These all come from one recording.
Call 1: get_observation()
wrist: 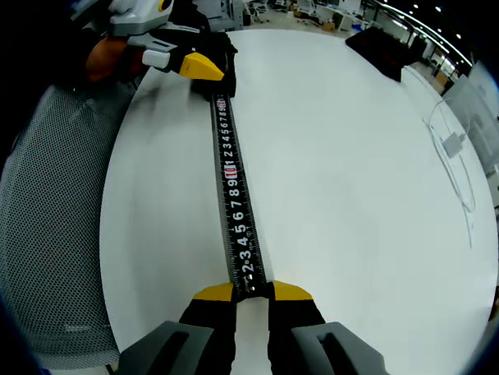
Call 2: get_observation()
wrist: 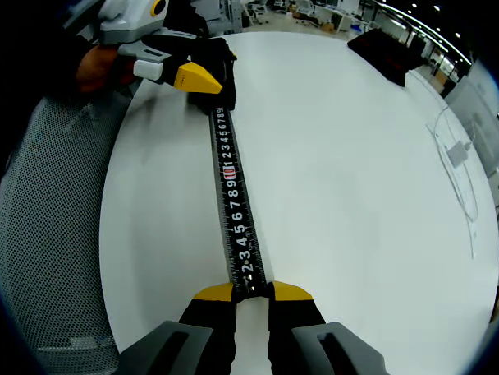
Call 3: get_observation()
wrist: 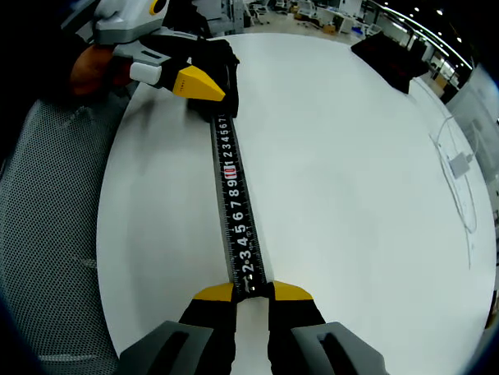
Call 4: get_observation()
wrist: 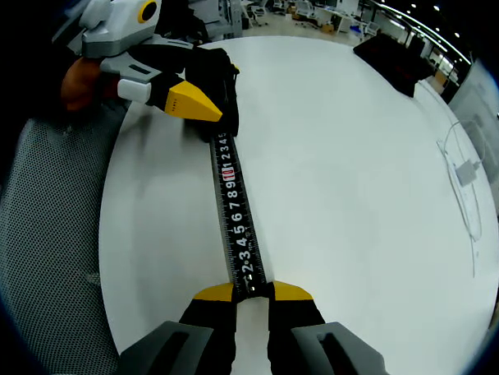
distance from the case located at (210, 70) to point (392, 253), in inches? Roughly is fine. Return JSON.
{"estimate_in": 10}
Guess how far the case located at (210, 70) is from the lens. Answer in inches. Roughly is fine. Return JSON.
{"estimate_in": 6}
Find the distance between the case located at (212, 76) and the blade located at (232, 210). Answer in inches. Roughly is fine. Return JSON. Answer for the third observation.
{"estimate_in": 6}
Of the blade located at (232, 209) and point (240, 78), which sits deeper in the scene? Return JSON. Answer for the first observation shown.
{"estimate": "point (240, 78)"}
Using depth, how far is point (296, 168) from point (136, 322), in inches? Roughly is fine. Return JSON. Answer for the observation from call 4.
{"estimate_in": 9}
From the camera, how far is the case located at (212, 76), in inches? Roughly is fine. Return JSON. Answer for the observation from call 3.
{"estimate_in": 6}
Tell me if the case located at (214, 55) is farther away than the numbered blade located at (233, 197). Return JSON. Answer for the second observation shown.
{"estimate": true}
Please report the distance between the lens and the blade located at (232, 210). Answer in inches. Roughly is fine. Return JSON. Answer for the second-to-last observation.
{"estimate_in": 5}
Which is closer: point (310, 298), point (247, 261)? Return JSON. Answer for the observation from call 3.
{"estimate": "point (310, 298)"}
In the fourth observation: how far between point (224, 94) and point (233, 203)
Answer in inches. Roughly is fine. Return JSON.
{"estimate_in": 4}
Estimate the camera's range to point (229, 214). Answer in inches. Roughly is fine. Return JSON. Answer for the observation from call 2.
{"estimate_in": 5}
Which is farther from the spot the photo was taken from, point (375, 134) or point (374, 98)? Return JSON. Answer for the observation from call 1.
{"estimate": "point (374, 98)"}
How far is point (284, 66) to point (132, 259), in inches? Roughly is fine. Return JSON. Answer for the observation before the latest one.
{"estimate_in": 13}
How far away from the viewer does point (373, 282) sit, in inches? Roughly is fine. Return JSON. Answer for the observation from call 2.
{"estimate_in": 4}
